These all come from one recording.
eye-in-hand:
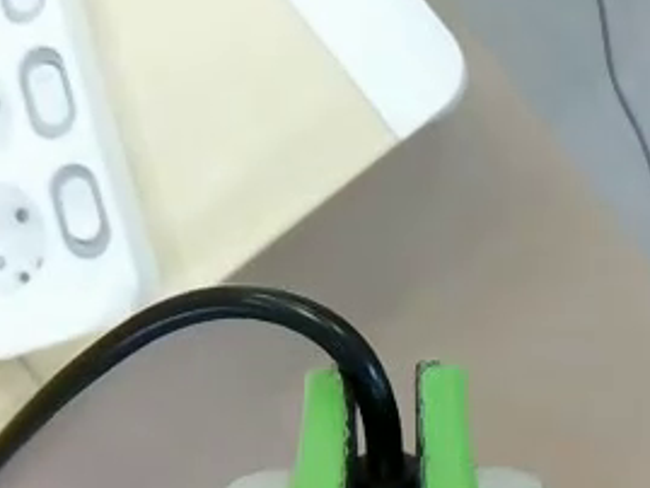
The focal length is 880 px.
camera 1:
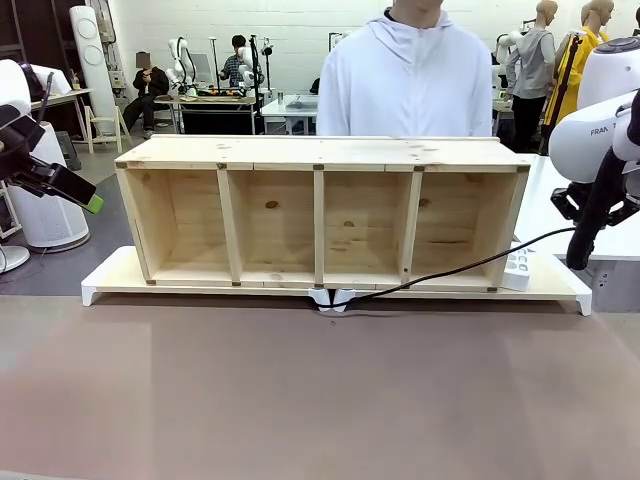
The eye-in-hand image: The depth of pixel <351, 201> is 14.8 inches.
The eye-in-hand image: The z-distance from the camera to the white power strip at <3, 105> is 11.3 inches.
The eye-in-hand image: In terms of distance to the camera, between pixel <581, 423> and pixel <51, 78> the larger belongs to pixel <581, 423>.
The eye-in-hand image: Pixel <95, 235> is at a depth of 11.3 inches.
